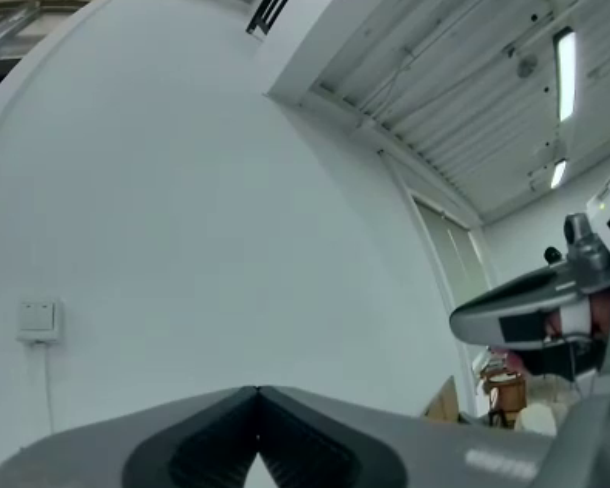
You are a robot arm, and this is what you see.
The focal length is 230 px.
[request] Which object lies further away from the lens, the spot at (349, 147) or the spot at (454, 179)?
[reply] The spot at (454, 179).
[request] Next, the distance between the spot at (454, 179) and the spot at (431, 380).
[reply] That's roughly 277.4 cm.
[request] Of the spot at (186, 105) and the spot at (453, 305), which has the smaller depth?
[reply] The spot at (186, 105) is nearer the lens.
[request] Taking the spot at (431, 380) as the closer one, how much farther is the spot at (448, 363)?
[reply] by 18.9 cm
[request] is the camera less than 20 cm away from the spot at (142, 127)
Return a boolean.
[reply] False
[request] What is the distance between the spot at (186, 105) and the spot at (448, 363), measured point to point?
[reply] roughly 182.1 cm
